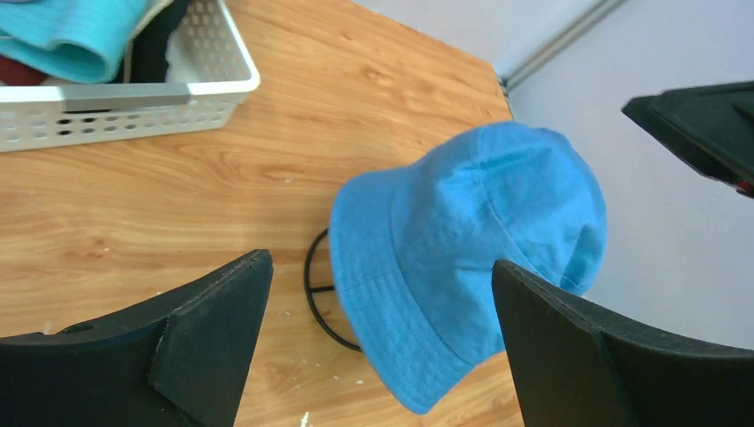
**If the picture were flipped upside down, would the brim be below the blue hat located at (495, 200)?**
no

**Moving sideways at a steady speed, the blue hat would exit the picture quickest by heading which way, left or right?**
right

**Would the centre of the photo get closer to the blue hat if the blue hat were nudged slightly leftward?**
yes

